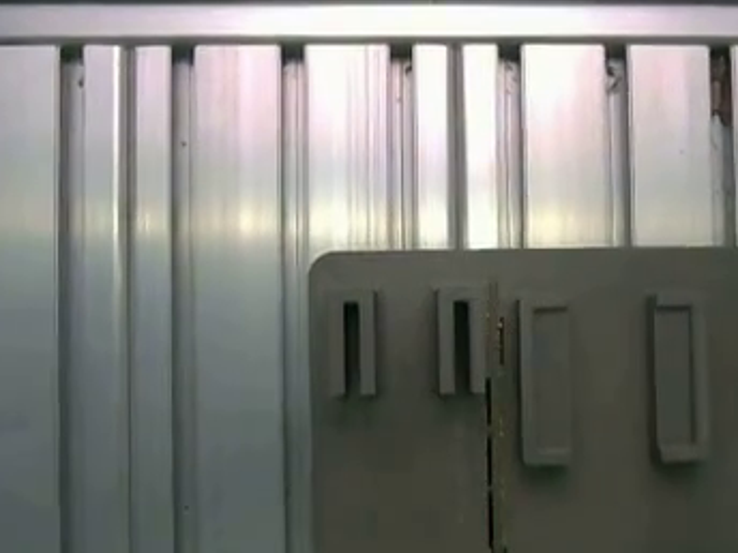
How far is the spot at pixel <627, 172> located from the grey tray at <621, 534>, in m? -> Around 0.132 m
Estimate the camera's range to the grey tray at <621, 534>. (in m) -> Around 0.290 m
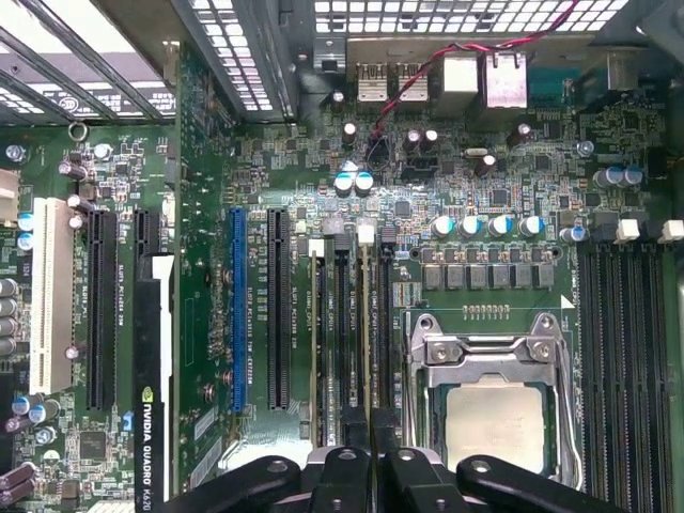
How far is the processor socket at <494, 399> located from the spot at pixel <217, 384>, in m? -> Around 0.119 m
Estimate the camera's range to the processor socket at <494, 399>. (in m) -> Around 0.187 m
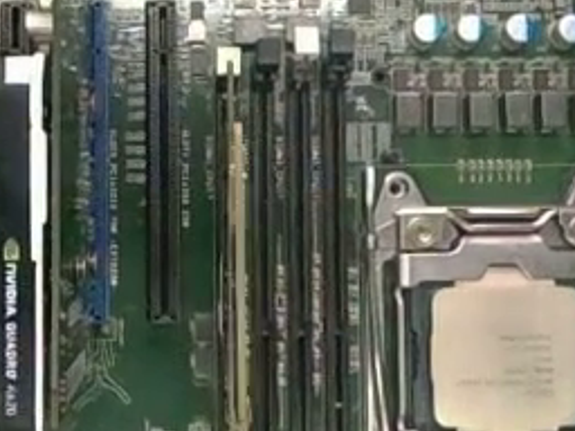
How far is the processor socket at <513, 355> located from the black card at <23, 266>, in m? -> Around 0.142 m
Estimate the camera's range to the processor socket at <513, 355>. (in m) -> Around 0.257 m
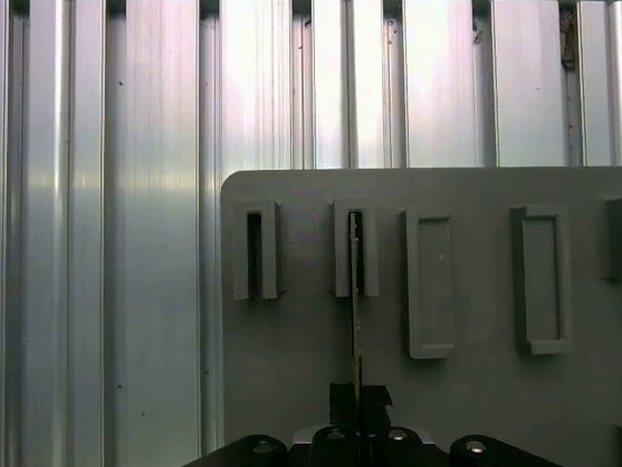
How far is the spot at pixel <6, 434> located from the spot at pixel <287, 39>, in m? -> Around 0.203 m
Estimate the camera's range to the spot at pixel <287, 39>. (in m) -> Around 0.191 m
